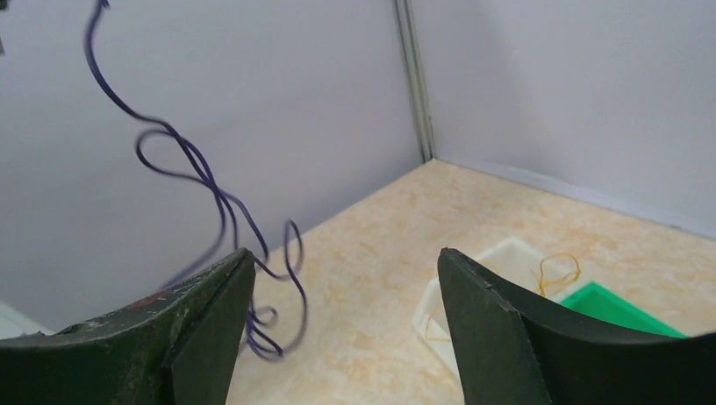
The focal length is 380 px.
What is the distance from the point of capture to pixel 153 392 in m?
0.074

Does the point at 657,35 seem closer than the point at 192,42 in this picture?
Yes

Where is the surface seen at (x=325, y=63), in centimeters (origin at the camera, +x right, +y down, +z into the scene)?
(-6.7, -28.8, 78.4)

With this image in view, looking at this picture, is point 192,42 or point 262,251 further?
point 262,251

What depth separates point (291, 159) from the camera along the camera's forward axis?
0.804 meters

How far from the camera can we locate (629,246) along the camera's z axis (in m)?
0.560

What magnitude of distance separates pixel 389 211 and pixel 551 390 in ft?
2.423

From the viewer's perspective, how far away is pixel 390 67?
87.3 cm

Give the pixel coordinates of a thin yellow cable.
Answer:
(556, 271)

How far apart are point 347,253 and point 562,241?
36.7 cm

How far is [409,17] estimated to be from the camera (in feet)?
2.757

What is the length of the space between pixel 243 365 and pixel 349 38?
0.652 m

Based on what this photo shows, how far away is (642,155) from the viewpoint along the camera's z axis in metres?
0.593

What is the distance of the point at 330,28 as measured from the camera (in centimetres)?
77.0

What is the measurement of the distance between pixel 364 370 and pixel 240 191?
1.429 feet

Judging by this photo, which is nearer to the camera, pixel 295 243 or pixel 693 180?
pixel 693 180

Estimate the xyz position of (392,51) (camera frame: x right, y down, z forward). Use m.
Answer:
(0.079, -0.345, 0.865)

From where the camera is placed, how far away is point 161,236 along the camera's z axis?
70.4cm
